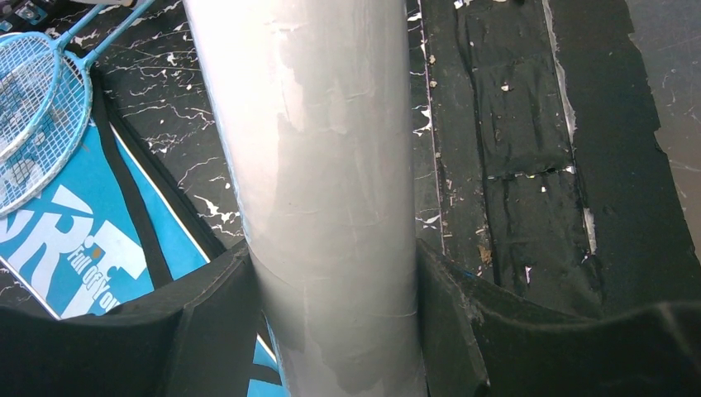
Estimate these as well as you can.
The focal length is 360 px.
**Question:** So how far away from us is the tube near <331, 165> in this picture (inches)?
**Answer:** Somewhere near 4 in.

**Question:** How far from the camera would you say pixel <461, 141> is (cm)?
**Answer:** It's about 30 cm away.

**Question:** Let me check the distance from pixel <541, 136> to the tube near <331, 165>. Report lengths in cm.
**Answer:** Around 25 cm, point to point.

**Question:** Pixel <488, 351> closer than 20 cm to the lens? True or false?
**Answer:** true

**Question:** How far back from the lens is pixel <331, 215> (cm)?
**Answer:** 9 cm, roughly.

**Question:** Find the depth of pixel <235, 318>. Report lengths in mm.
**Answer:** I'd say 105 mm.

